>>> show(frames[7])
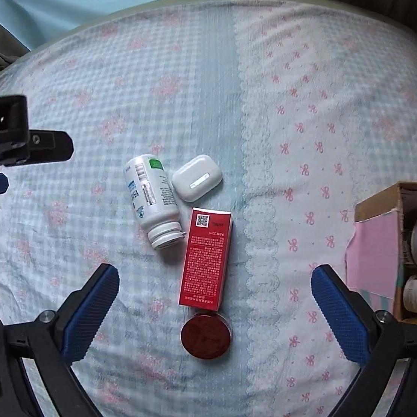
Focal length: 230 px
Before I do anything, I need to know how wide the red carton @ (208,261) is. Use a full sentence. The true width of the red carton @ (208,261) is 4.4 centimetres.
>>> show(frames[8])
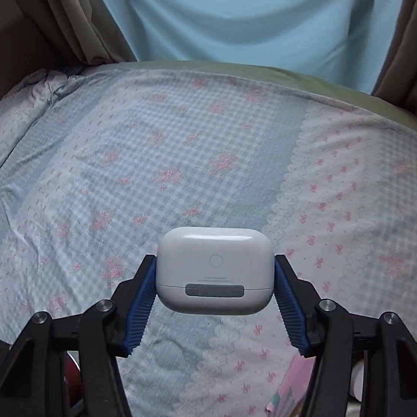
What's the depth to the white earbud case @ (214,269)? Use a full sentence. The white earbud case @ (214,269) is at a depth of 10.0 centimetres.
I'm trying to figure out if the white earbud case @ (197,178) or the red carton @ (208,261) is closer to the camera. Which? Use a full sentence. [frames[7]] In the comparison between the white earbud case @ (197,178) and the red carton @ (208,261), the closer to the camera is the red carton.
